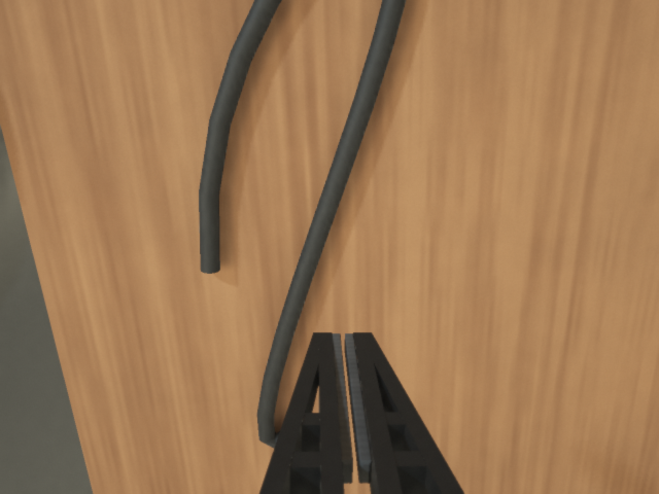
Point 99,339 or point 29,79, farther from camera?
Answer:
Point 99,339
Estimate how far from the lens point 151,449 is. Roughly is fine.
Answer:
0.21 m
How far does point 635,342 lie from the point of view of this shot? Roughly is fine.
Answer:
0.20 m
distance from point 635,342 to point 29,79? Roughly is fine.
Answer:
0.23 m
